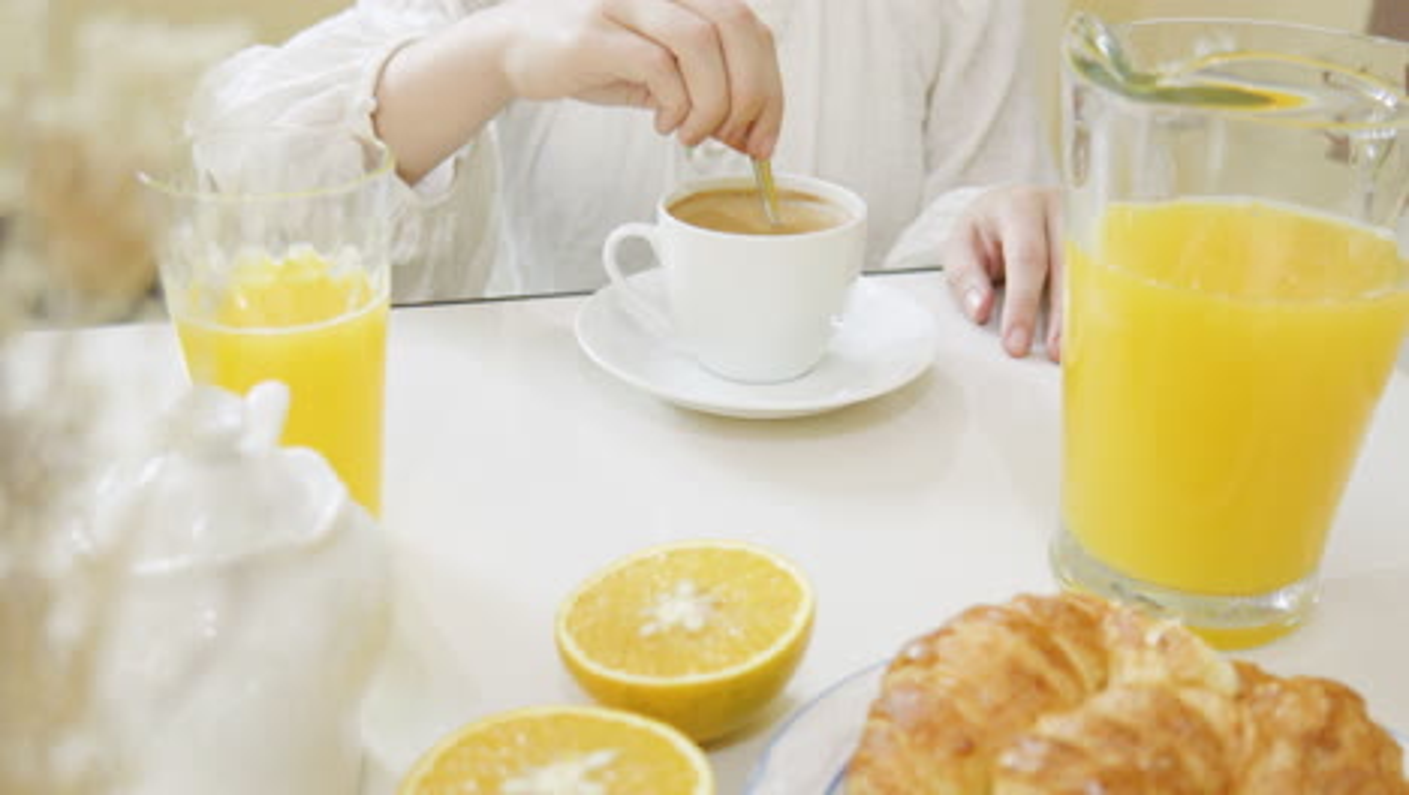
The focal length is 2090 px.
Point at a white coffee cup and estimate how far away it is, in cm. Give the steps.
Position in the image: (748, 284)
Opposite edges: (621, 293), (859, 272)
Apparent size = sqrt((859 - 621)**2 + (293 - 272)**2) = 239 px
Actual size ~ 9.7 cm
Distance from the camera = focal length * actual size / apparent size = 2090 * 9.7 / 239 = 84.8 cm
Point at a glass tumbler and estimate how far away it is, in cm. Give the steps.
Position in the image: (287, 278)
Opposite edges: (239, 130), (368, 510)
Apparent size = sqrt((368 - 239)**2 + (510 - 130)**2) = 401 px
Actual size ~ 13.7 cm
Distance from the camera = focal length * actual size / apparent size = 2090 * 13.7 / 401 = 71.4 cm
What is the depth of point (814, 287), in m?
0.854
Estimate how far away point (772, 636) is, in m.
0.647
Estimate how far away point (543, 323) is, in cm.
92.8
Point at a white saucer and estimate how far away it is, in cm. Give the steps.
Position in the image: (829, 386)
Opposite edges: (588, 353), (931, 356)
Apparent size = sqrt((931 - 588)**2 + (356 - 353)**2) = 343 px
Actual size ~ 14.5 cm
Distance from the camera = focal length * actual size / apparent size = 2090 * 14.5 / 343 = 88.4 cm
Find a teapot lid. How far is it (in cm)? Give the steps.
Position in the image: (218, 486)
Opposite edges: (97, 516), (326, 462)
Apparent size = sqrt((326 - 97)**2 + (516 - 462)**2) = 235 px
Actual size ~ 6.2 cm
Distance from the camera = focal length * actual size / apparent size = 2090 * 6.2 / 235 = 55.1 cm
